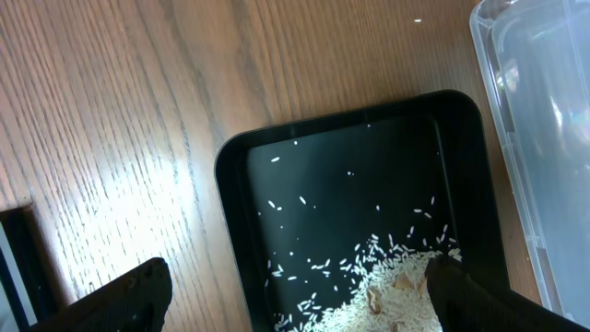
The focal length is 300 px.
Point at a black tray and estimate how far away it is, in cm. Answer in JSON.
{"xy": [408, 143], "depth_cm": 24.5}
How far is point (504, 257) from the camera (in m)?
0.213
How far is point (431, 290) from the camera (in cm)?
9.3
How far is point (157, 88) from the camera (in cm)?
22.9
